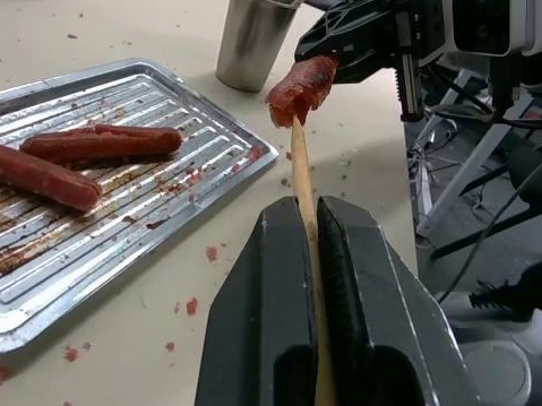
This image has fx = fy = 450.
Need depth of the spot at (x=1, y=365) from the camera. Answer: The depth is 0.160 m.
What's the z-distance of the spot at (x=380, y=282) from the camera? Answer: Estimated at 0.067 m.
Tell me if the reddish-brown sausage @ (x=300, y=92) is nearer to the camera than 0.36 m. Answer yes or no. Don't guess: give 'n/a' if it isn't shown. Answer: Yes
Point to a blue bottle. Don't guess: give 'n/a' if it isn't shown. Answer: n/a
